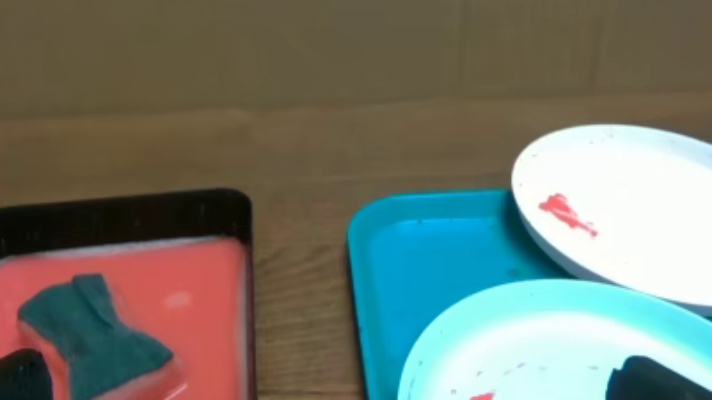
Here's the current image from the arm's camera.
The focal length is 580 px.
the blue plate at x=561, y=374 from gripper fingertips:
0.244 m.
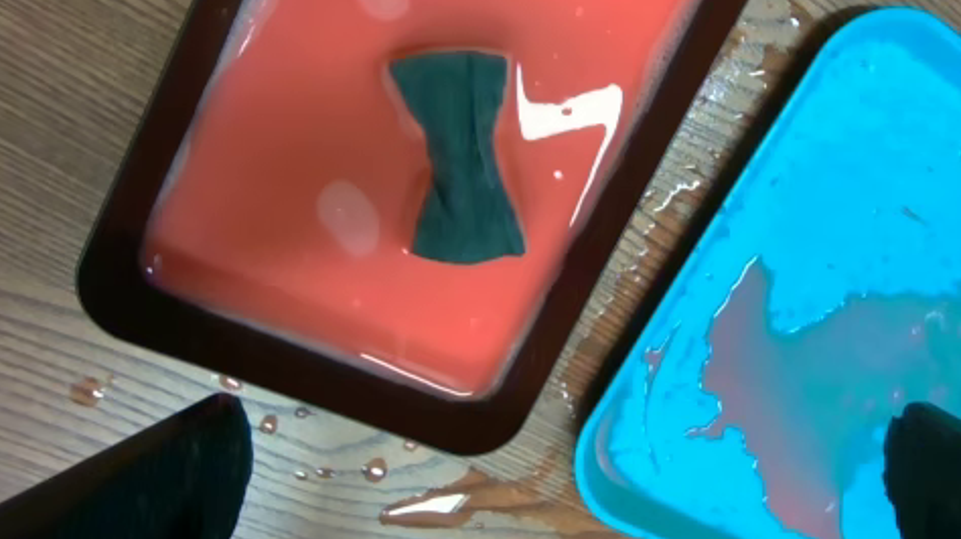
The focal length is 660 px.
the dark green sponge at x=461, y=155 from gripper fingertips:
0.188 m.
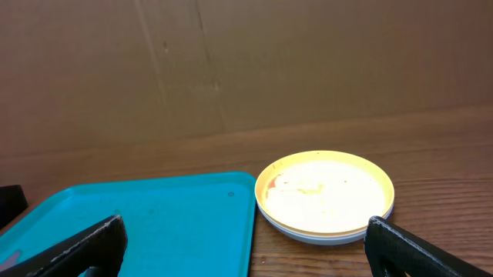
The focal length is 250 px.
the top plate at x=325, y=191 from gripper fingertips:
0.298 m.
